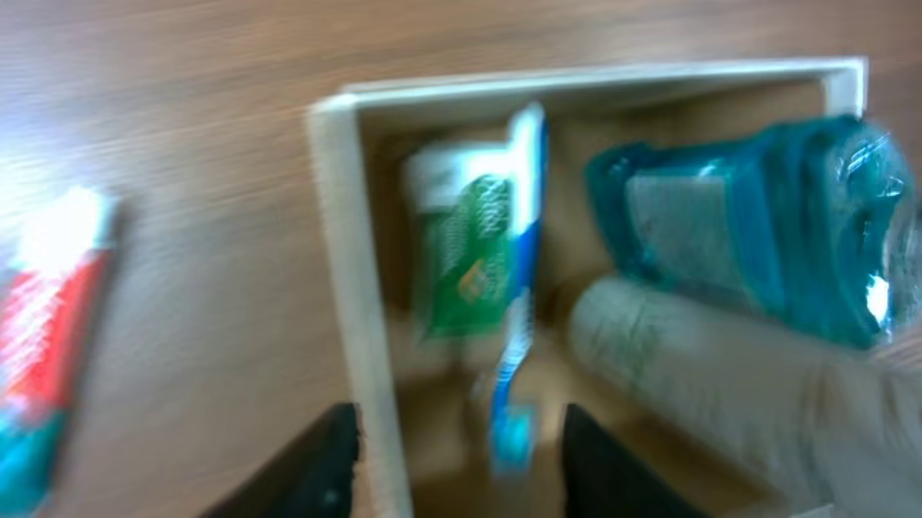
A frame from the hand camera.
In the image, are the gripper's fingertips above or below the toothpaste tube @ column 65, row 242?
Below.
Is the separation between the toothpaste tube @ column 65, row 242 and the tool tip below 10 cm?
No.
